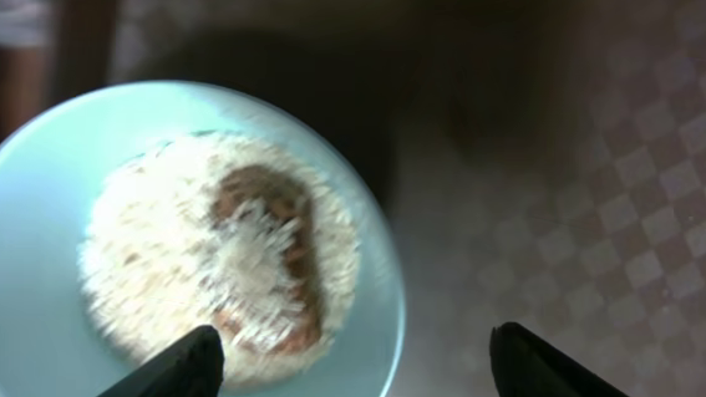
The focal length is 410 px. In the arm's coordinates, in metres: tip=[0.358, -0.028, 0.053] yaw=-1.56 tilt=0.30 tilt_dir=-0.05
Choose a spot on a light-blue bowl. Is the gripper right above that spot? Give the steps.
Light-blue bowl: at (37, 361)
Going straight down, the gripper lands at: (352, 288)
Offset right in the picture ≈ -0.096 m
Offset up in the picture ≈ -0.020 m
Picture right, in the arm's axes = (cos(yaw), sin(yaw)) = (cos(-1.56), sin(-1.56)) = (0.011, -1.000)
Picture up, in the arm's axes = (-sin(yaw), cos(yaw)) = (1.000, 0.011)
Move = offset right × picture right + offset up × picture up = -0.096 × (0.011, -1.000) + (-0.020) × (1.000, 0.011) = (-0.021, 0.096) m
Target = tip + move = (0.358, -0.028) + (-0.021, 0.096) = (0.337, 0.068) m
Length of the move = √((-0.021)² + 0.096²) = 0.098 m
Lined up (within 0.02 m)? 0.098 ≥ 0.02, so no
